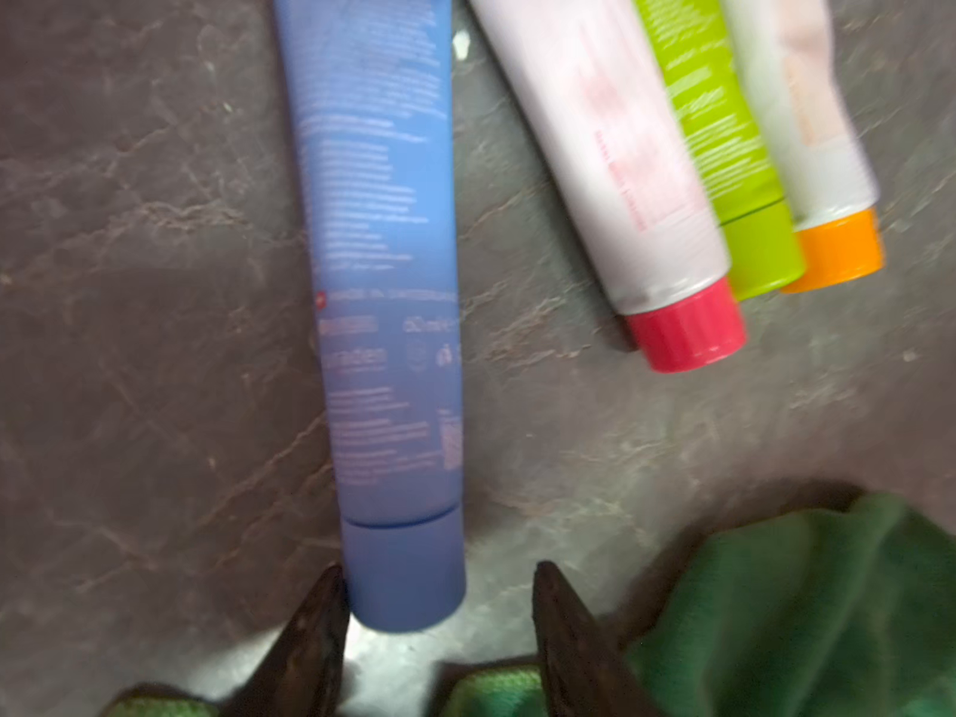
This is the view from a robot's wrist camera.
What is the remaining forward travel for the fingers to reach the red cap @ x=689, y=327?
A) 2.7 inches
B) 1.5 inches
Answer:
B) 1.5 inches
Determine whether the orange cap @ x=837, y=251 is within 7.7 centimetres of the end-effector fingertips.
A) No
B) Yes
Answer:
A) No
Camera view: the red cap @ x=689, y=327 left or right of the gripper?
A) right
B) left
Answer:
A) right
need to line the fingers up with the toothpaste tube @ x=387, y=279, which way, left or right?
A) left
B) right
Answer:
A) left
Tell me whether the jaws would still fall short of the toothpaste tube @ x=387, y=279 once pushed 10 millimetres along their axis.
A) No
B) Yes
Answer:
B) Yes
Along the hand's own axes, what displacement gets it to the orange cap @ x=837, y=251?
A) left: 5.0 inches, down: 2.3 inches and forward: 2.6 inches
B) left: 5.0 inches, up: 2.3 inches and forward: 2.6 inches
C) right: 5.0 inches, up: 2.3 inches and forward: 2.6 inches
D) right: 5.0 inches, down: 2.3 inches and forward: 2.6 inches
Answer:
C) right: 5.0 inches, up: 2.3 inches and forward: 2.6 inches
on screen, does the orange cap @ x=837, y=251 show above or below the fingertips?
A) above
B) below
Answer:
A) above
